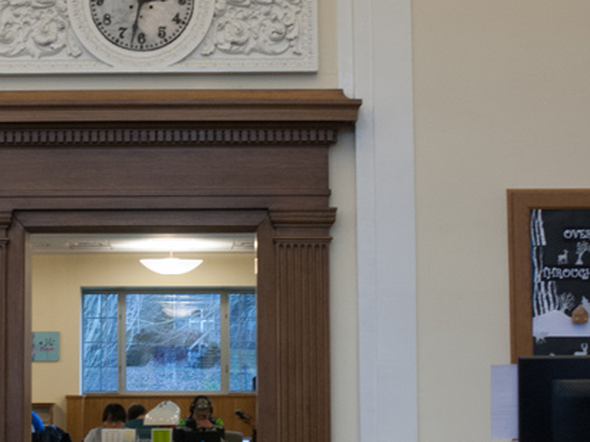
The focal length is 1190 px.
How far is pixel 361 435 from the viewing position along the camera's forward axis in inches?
195

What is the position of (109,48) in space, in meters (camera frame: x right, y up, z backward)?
(-0.79, 0.74, -5.04)

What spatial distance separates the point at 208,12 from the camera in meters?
5.07

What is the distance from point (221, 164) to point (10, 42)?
3.46ft

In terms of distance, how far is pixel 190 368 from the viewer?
11072mm

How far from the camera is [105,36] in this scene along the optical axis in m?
5.05

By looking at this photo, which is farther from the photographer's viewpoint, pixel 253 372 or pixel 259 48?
pixel 253 372

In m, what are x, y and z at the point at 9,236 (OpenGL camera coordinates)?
(-1.21, -0.06, -4.94)

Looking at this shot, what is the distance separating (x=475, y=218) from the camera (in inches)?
200

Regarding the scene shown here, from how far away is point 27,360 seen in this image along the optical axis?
5015 mm

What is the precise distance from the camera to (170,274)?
439 inches

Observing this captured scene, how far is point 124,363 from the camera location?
36.2 ft

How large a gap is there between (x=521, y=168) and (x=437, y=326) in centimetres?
75

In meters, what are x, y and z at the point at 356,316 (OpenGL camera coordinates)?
(0.25, -0.40, -5.02)

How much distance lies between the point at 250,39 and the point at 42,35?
0.90 metres

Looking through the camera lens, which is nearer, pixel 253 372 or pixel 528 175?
pixel 528 175

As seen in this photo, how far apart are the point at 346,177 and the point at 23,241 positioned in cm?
141

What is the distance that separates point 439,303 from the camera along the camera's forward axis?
5.03m

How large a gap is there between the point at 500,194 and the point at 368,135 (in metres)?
0.60

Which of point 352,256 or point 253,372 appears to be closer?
point 352,256

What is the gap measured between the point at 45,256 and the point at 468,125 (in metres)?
6.68
